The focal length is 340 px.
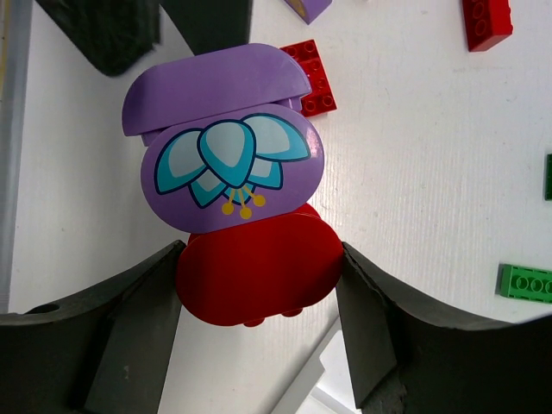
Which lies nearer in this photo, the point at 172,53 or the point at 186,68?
the point at 186,68

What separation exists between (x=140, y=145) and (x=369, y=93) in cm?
21.0

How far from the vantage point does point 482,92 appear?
32.8cm

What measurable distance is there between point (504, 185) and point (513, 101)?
0.280ft

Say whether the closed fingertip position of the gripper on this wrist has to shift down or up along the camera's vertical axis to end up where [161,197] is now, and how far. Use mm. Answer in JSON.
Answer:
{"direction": "up", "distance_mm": 21}

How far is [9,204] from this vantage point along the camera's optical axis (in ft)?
0.886

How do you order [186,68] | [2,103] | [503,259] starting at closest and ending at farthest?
[186,68]
[2,103]
[503,259]

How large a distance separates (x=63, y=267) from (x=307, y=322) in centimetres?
21.1

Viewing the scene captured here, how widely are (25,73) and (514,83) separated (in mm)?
447

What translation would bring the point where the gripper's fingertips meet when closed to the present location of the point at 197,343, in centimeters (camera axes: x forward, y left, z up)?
(13.8, 6.1, -9.6)

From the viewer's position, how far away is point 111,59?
6.8 centimetres

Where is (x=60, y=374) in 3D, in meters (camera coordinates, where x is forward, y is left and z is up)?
(0.061, 0.039, -0.030)

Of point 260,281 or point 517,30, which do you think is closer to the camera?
point 260,281

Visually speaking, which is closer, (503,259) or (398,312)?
(398,312)

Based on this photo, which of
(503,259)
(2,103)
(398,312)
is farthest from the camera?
(503,259)

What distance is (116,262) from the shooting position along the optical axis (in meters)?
0.280

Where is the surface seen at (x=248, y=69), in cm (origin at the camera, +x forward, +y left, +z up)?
(10.9, 0.9, 4.6)

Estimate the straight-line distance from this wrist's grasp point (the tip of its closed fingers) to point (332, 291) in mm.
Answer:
174

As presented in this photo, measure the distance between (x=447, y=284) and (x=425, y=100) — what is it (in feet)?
0.579

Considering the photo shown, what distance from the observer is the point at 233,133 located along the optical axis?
112mm

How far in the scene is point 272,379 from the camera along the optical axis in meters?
0.296

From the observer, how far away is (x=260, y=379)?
294 millimetres

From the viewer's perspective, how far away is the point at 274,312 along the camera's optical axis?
0.129 m

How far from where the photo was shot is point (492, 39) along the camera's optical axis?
0.997 ft

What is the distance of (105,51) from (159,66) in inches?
1.73

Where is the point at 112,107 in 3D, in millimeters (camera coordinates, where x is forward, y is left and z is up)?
(281, 137, 88)

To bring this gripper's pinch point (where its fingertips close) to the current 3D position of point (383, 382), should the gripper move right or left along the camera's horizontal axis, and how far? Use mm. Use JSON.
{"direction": "right", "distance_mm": 33}
